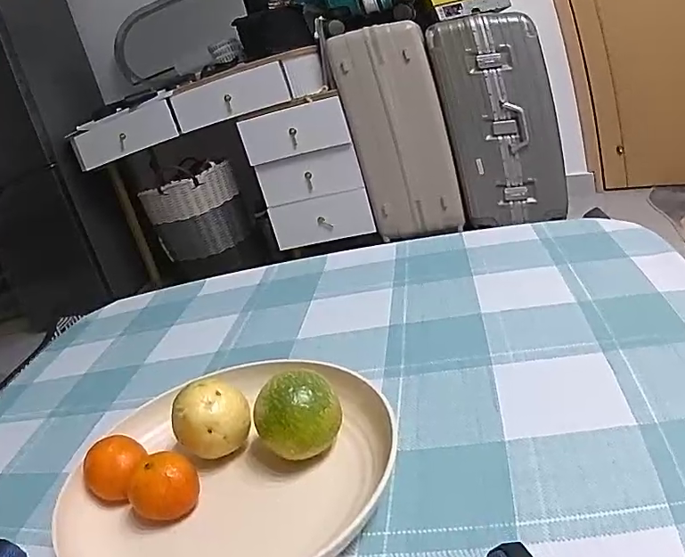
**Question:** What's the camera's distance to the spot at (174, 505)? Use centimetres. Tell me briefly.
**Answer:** The camera sees the spot at (174, 505) at a depth of 25.5 centimetres.

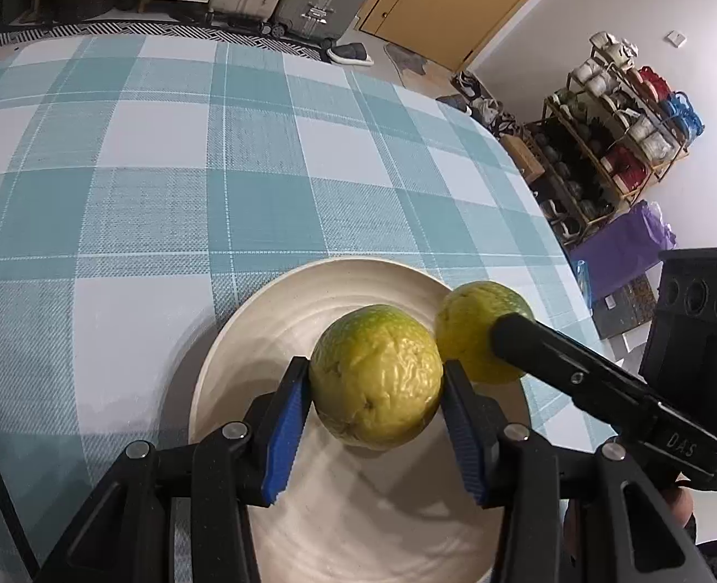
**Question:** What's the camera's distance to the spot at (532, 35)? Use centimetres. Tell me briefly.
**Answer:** The camera sees the spot at (532, 35) at a depth of 153.9 centimetres.

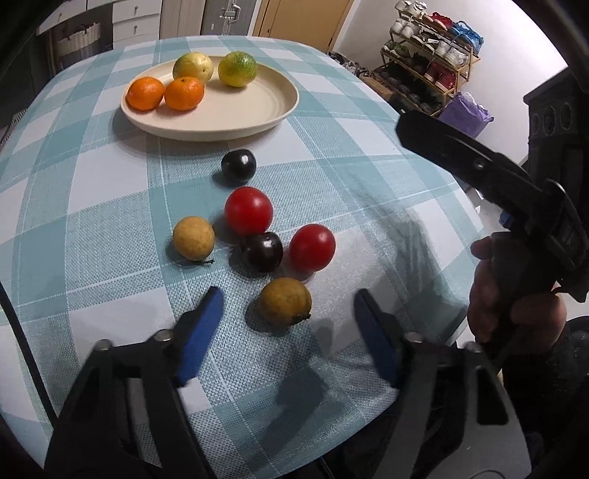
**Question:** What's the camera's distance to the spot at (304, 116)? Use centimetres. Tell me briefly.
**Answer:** The camera sees the spot at (304, 116) at a depth of 24.7 centimetres.

